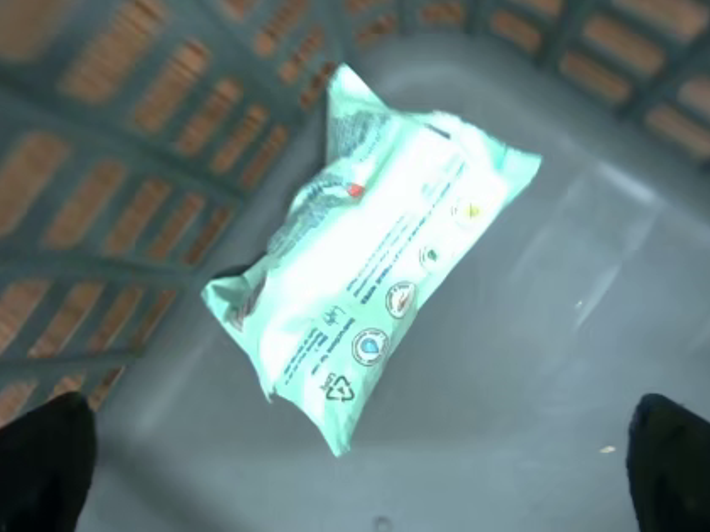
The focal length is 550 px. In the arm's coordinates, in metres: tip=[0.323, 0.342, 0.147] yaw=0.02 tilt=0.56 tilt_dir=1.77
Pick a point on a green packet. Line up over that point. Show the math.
Green packet: pixel (416, 181)
Where the gripper would land: (379, 355)
Error right in the picture ≈ 0.012 m
Error up in the picture ≈ 0.061 m
Picture right, in the arm's axes = (cos(yaw), sin(yaw)) = (cos(0.02), sin(0.02)) = (1.000, 0.020)
Picture up, in the arm's axes = (-sin(yaw), cos(yaw)) = (-0.020, 1.000)
Move = error right × picture right + error up × picture up = 0.012 × (1.000, 0.020) + 0.061 × (-0.020, 1.000) = (0.011, 0.061) m
Target = tip + move = (0.323, 0.342) + (0.011, 0.061) = (0.334, 0.403) m
Distance to move = √(0.011² + 0.061²) = 0.062 m
Lined up before the move (within 0.02 m)? 0.062 ≥ 0.02, so no
